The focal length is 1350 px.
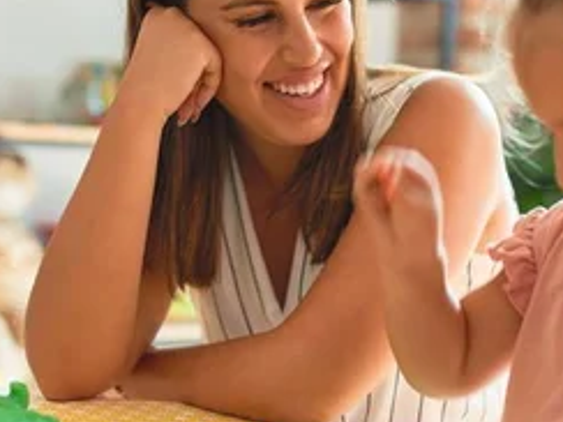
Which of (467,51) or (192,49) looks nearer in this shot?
(192,49)

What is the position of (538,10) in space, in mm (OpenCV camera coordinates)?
(161, -126, 852)

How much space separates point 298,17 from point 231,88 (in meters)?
0.11

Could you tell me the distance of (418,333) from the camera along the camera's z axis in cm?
97

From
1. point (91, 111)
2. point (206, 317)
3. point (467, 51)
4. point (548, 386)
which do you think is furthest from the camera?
point (467, 51)

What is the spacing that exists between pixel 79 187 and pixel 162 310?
6.4 inches

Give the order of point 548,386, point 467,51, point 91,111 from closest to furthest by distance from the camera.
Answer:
point 548,386 → point 91,111 → point 467,51

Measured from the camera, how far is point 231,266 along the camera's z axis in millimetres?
1327

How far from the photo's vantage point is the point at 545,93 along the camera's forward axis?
0.85 metres

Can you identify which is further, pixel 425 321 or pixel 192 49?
pixel 192 49

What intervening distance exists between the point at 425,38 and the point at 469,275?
2306 mm

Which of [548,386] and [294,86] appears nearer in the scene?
[548,386]

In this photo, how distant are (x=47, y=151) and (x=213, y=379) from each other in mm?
2114

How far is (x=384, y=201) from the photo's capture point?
3.02ft

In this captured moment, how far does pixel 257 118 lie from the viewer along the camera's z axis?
4.19ft

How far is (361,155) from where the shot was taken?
1287 millimetres

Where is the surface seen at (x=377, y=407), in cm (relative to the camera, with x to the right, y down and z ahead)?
(9, 19, 130)

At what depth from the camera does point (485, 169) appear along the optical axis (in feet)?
4.01

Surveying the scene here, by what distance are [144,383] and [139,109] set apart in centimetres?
24

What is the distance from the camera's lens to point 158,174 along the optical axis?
134 centimetres

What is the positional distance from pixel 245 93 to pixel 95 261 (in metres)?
0.22

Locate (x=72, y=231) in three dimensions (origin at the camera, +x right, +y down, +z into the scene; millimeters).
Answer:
(-182, 18, 1173)

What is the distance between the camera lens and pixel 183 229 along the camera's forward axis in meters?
1.32
